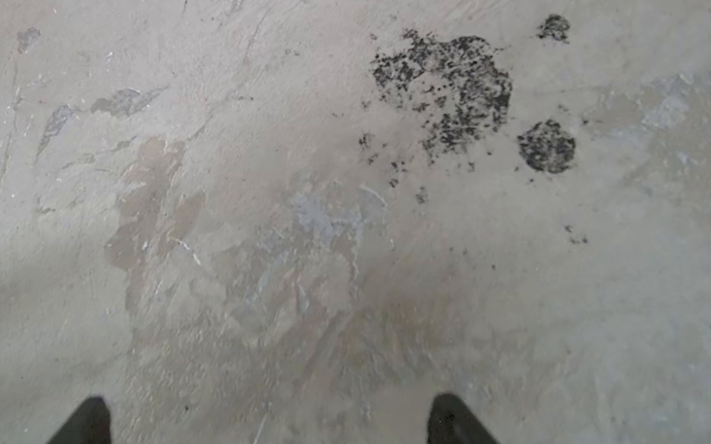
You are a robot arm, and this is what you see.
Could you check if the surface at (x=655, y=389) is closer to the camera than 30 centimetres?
yes

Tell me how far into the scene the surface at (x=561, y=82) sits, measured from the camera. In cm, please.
20.2 centimetres

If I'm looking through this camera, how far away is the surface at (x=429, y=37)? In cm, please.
21.7 centimetres

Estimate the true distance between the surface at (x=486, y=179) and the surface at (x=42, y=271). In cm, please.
18.9 centimetres

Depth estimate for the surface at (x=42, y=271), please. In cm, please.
21.3 centimetres

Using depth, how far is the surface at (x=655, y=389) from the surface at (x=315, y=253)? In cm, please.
10.6 centimetres

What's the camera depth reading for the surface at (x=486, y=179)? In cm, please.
19.5 centimetres

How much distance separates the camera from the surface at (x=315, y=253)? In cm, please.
19.7 centimetres

